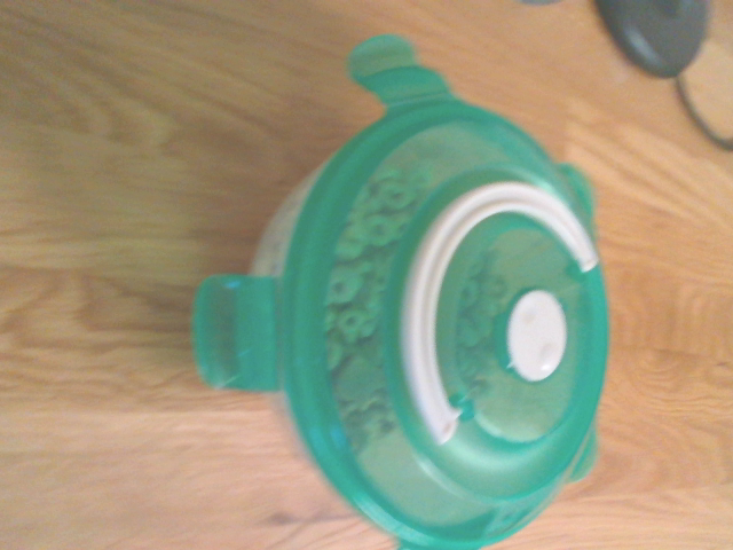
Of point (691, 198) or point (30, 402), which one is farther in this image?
point (691, 198)

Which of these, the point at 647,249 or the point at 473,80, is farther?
the point at 647,249

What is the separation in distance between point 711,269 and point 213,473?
0.41m

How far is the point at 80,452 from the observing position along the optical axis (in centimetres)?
24.8

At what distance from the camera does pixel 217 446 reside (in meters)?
0.28

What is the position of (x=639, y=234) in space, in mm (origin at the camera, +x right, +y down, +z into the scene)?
(179, -23, 462)

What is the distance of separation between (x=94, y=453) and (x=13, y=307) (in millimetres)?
59

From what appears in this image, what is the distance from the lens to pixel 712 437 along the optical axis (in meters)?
0.53

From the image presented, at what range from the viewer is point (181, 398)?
0.886 ft

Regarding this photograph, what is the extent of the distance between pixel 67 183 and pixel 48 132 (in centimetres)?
1.8

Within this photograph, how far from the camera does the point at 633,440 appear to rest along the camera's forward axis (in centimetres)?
45.9

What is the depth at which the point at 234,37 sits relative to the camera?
0.917ft

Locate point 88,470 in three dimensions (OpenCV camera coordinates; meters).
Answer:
(-0.100, 0.072, 0.250)

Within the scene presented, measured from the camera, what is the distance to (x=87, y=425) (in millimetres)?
249

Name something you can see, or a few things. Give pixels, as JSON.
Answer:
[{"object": "lid", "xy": [457, 332]}]

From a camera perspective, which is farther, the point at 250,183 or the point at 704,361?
the point at 704,361

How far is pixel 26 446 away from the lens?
0.24 metres
